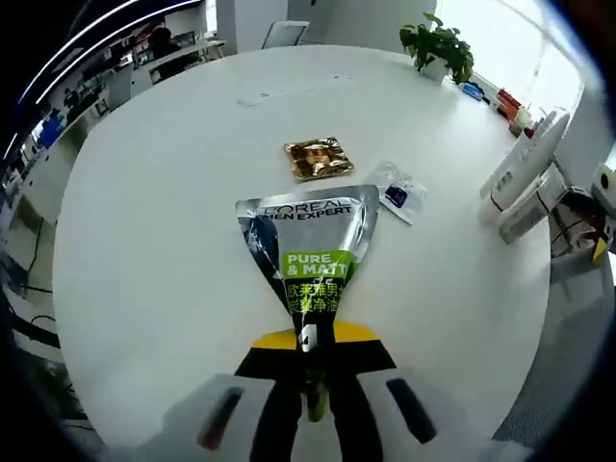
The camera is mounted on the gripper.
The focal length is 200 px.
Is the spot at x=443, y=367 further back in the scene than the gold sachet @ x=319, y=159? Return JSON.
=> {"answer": false}
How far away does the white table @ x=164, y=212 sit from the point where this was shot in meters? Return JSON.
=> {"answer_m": 0.166}
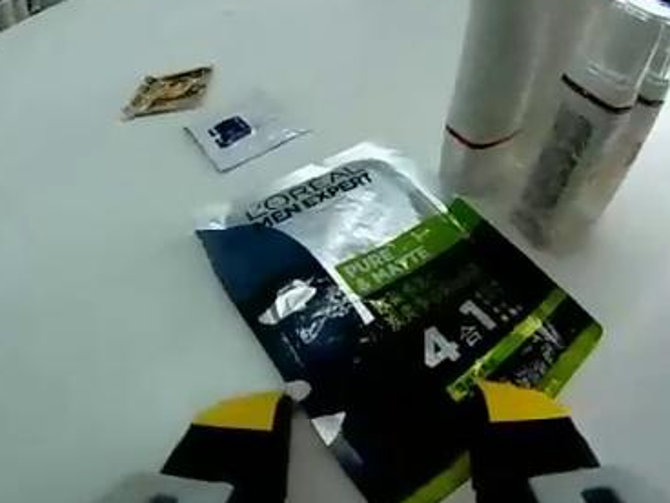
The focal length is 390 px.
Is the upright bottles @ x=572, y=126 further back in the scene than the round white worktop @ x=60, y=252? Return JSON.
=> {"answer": false}
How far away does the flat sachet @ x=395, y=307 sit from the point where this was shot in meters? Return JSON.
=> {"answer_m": 0.149}
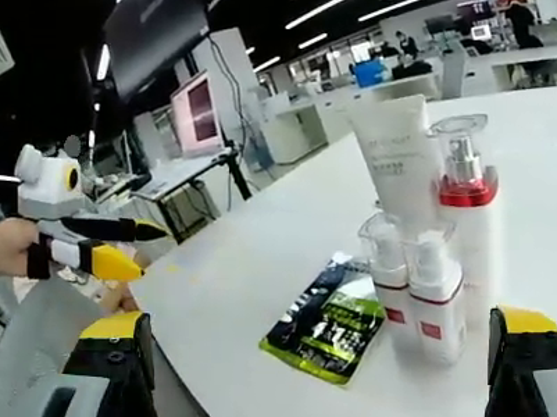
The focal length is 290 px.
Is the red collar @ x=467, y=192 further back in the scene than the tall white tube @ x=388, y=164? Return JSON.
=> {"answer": false}
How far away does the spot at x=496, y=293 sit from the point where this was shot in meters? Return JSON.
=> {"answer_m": 0.171}
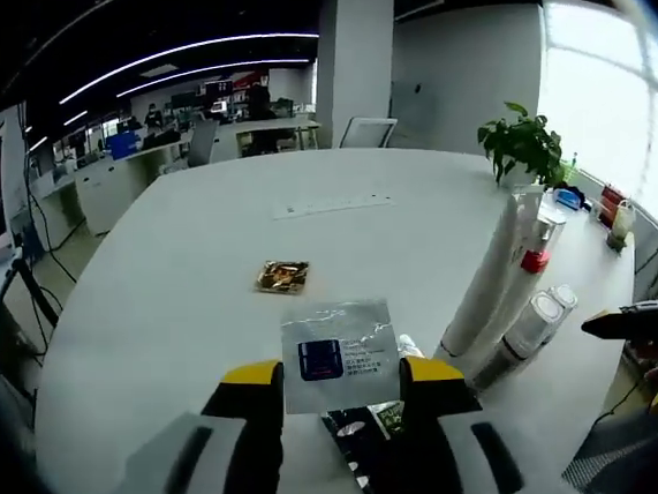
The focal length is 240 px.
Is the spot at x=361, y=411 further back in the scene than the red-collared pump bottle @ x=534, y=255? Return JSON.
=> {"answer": true}
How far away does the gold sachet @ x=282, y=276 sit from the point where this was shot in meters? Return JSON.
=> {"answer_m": 0.327}
